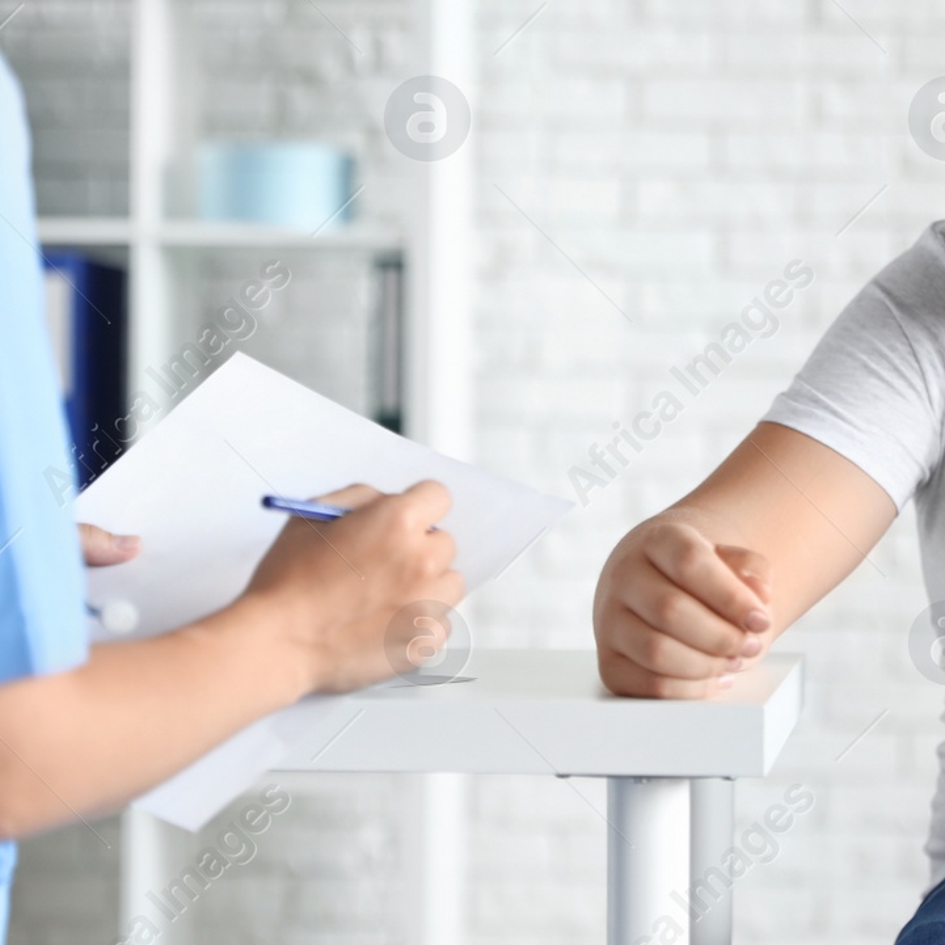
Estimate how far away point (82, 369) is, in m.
2.479
